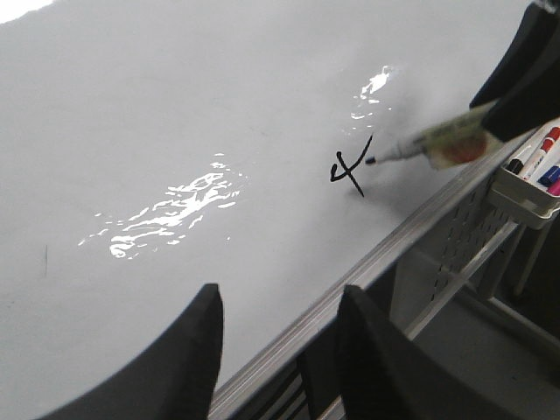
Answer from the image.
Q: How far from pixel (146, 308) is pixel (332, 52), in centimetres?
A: 22.2cm
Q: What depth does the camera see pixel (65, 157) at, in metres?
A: 0.240m
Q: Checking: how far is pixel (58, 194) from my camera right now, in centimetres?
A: 23.7cm
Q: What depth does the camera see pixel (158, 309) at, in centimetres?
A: 25.9cm
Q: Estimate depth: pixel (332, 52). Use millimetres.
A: 327mm
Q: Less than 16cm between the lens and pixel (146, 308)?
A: no
